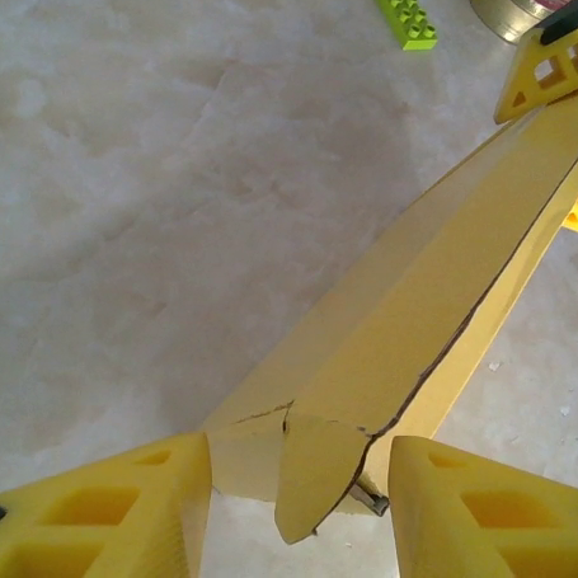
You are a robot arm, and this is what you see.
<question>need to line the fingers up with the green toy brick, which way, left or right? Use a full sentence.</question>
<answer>Relative to the gripper, the green toy brick is on the right.</answer>
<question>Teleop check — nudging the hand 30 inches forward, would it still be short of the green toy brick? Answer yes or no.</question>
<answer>no</answer>
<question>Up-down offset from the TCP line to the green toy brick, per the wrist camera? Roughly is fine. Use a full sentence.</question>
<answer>The up/down move of the end effector in its own frame that lines it up with the green toy brick is 3 inches up.</answer>
